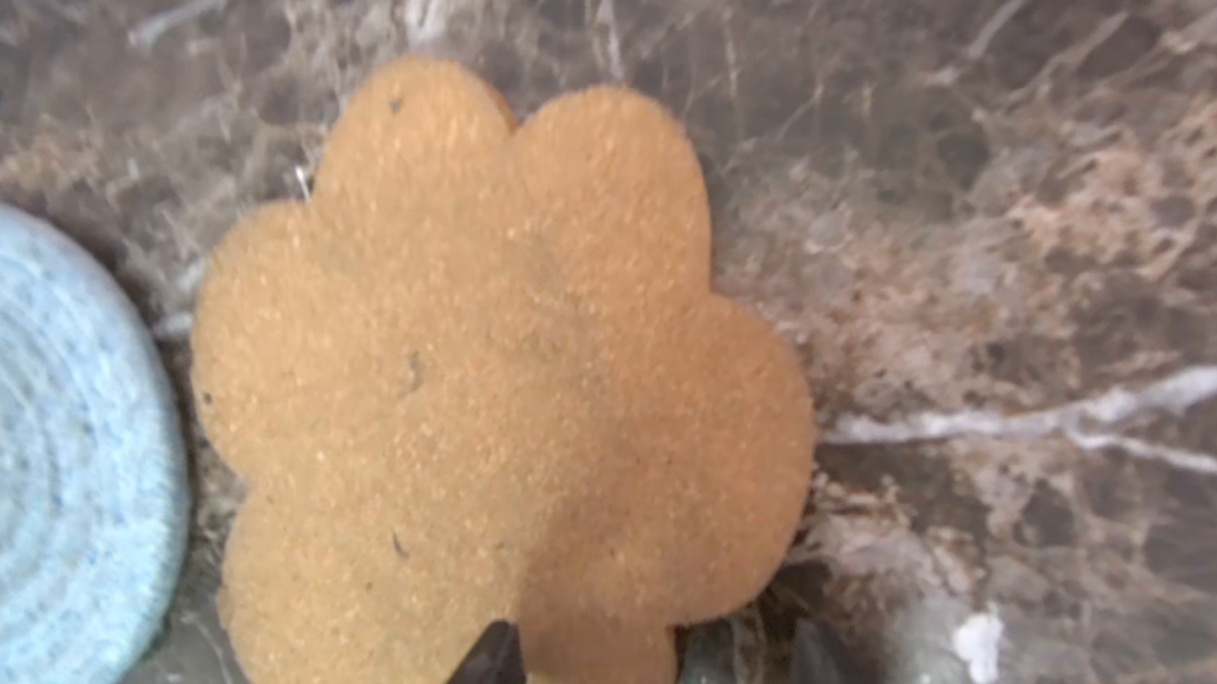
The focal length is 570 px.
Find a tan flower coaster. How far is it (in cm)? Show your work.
Position in the image: (509, 427)
Opposite edges: (202, 298), (788, 542)
Span in the image = √((788 − 202)² + (542 − 298)²) = 635 px
Physical span ≈ 11.7 cm
Distance = focal length × physical span ÷ span in the image = 570 × 11.7 ÷ 635 = 10.5 cm
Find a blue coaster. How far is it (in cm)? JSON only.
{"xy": [19, 494], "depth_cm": 12.2}
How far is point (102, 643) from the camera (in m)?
0.12
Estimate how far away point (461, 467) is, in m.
0.10
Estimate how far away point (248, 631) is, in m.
0.11
